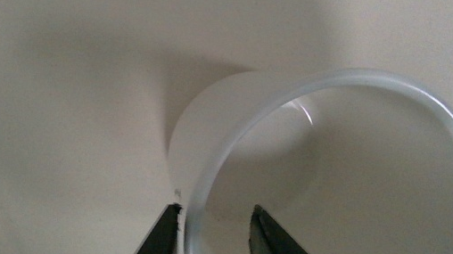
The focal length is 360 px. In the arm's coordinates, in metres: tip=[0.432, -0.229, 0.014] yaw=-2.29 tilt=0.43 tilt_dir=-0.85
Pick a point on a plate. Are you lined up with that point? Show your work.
Plate: pixel (24, 42)
Going straight down, the gripper lands at: (206, 201)
Gap right in the picture ≈ -0.075 m
Gap up in the picture ≈ 0.052 m
Picture right, in the arm's axes = (cos(yaw), sin(yaw)) = (cos(-2.29), sin(-2.29)) = (-0.659, -0.752)
Picture up, in the arm's axes = (-sin(yaw), cos(yaw)) = (0.752, -0.659)
Move = gap right × picture right + gap up × picture up = -0.075 × (-0.659, -0.752) + 0.052 × (0.752, -0.659) = (0.089, 0.022) m
Target = tip + move = (0.432, -0.229) + (0.089, 0.022) = (0.521, -0.207) m
Distance to move = √(0.089² + 0.022²) = 0.092 m
Lined up (within 0.02 m)? 0.092 ≥ 0.02, so no
